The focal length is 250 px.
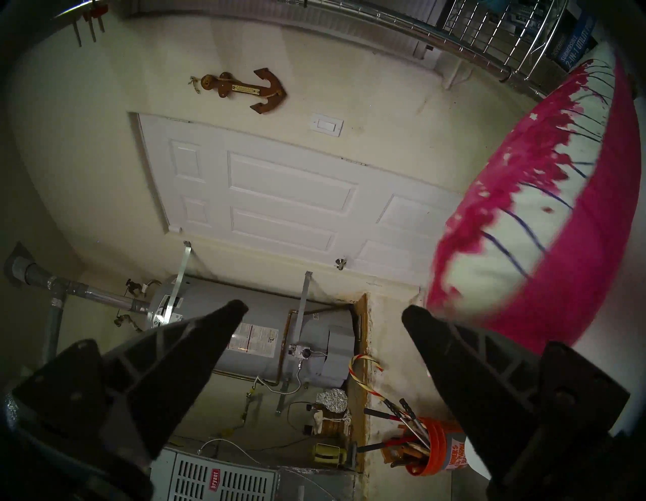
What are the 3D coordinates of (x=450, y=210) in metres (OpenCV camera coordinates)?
(0.651, -0.191, 1.196)

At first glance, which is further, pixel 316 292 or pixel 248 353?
pixel 316 292

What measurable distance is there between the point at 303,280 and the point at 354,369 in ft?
2.30

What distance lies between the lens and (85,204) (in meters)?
1.37

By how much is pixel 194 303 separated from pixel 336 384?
1104 mm

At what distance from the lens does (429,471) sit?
0.99 m

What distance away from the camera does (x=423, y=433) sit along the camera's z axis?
3.568 ft

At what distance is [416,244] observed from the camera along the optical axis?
142.5 centimetres

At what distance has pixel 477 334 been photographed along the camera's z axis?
0.252ft

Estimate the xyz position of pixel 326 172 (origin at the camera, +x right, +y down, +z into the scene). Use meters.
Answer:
(0.024, -0.347, 1.105)

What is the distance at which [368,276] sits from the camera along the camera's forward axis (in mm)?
1723

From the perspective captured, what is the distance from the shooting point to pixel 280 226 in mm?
1428

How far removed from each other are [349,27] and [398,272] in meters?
1.39

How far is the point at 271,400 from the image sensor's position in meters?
1.71

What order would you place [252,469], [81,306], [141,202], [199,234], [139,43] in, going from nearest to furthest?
[139,43], [252,469], [141,202], [199,234], [81,306]

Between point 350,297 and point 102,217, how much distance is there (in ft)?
6.17

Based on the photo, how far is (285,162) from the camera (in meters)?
1.08

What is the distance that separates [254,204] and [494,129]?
1146mm

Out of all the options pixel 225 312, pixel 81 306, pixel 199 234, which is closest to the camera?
pixel 225 312

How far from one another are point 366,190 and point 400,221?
28.1cm

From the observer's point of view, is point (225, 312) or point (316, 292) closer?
point (225, 312)

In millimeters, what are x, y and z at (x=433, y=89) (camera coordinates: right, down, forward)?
(382, -542, 762)
